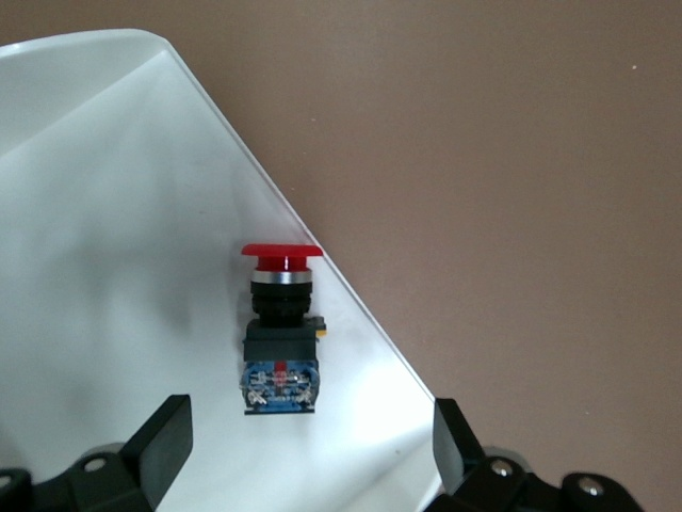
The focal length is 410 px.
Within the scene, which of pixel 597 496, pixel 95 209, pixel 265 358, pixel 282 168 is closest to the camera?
pixel 597 496

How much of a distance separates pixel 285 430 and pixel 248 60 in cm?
30.3

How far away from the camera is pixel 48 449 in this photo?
21.3cm

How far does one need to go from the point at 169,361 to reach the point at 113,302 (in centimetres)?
4.4

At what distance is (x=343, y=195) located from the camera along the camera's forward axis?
0.362m

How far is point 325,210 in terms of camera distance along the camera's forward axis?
1.183 feet

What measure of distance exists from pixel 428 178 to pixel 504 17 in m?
0.166

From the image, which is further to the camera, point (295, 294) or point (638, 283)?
point (638, 283)

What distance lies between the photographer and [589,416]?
1.224 ft

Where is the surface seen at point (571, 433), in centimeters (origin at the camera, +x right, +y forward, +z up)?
(20.7, 37.2, -16.0)

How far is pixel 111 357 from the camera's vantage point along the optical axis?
21.9 centimetres

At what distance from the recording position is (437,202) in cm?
36.7

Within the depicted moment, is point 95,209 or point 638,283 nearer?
point 95,209

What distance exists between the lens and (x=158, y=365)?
8.64 inches

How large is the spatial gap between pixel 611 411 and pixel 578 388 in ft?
0.125

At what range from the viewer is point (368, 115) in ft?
1.196

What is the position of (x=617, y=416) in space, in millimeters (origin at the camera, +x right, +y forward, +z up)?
(251, 375, -146)

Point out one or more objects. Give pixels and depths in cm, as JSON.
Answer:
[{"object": "white drawer floor", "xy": [117, 235], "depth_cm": 21.8}, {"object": "button", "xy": [279, 330], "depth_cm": 19.3}]
